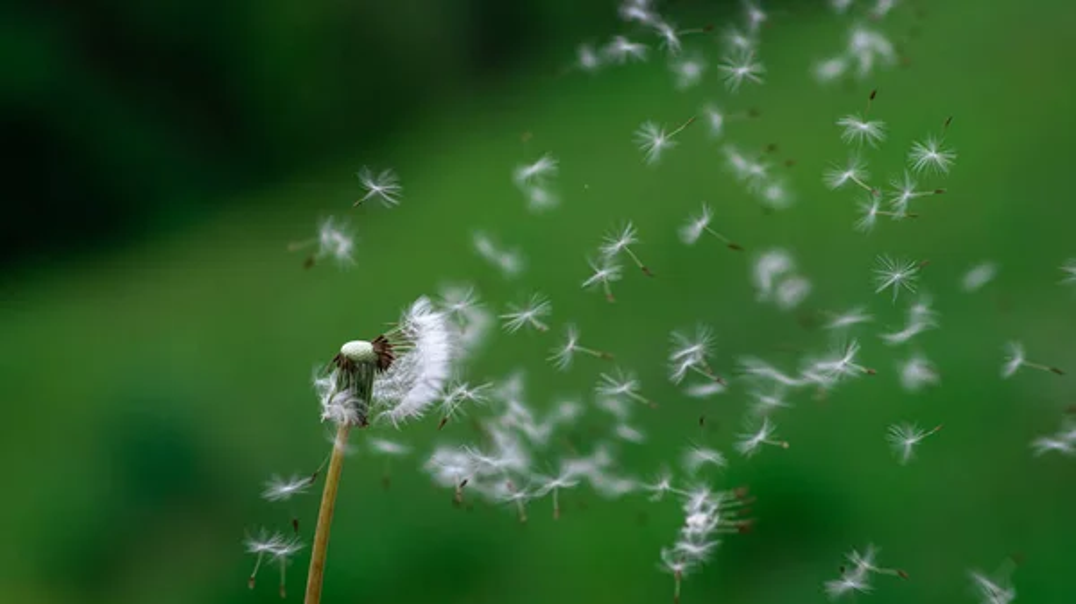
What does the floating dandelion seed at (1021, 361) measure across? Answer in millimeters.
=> Somewhere near 7 millimeters.
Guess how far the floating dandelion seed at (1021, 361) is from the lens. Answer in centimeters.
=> Around 35 centimeters.
